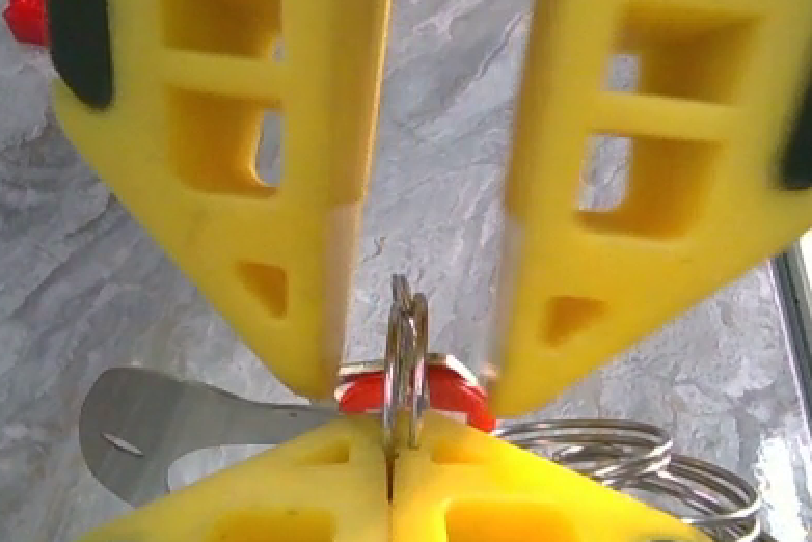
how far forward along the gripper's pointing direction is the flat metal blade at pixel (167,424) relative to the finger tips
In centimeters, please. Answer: 14.2 cm ahead.
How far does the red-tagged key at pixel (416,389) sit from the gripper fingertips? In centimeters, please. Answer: About 1.2 cm from the red-tagged key at pixel (416,389).
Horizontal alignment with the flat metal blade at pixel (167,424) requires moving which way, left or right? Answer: Left, no doubt.
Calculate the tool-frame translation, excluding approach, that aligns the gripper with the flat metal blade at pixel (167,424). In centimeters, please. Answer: To line the gripper up with the flat metal blade at pixel (167,424) in its own frame, it should move 7.4 cm to the left and 13.2 cm down.
